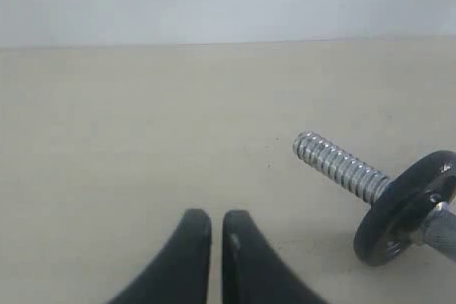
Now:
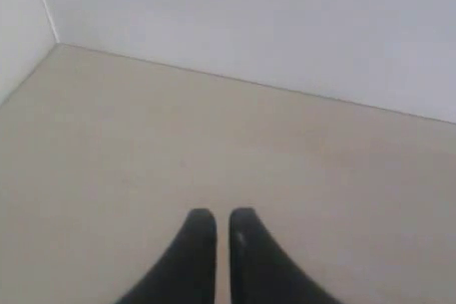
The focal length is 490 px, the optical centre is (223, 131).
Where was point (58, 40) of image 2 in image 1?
out of view
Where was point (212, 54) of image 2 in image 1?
[56, 18]
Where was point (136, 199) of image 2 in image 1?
[2, 131]
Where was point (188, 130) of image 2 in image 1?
[46, 80]
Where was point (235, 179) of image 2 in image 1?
[103, 99]
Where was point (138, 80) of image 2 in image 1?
out of view
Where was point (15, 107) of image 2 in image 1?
out of view
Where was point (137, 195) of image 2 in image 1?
[3, 128]
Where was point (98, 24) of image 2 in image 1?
out of view
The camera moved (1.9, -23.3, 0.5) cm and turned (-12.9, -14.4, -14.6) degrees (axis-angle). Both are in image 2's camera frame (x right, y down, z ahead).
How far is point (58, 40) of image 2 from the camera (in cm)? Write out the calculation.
Match in image 1: out of view, so can't triangulate
Depth by eye ≈ 72.7 cm
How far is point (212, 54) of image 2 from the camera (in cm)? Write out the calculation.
Match in image 1: (56, 18)
Lens distortion: small
Corrected for the turn = (56, 18) rotated by (12.9, 14.4, 14.6) degrees = (225, -123)
Disparity in y = -123 - 54 = -177 px
Pixels from centre = -123 - 131 = -254 px
Depth = (focal length × move down - pixels from centre × move ahead) / disparity = (490 × (-23.3) - (-254) × 0.5) / (-177) = (-11417 - (-127)) / (-177) = -11290 / (-177) = 63.8 cm
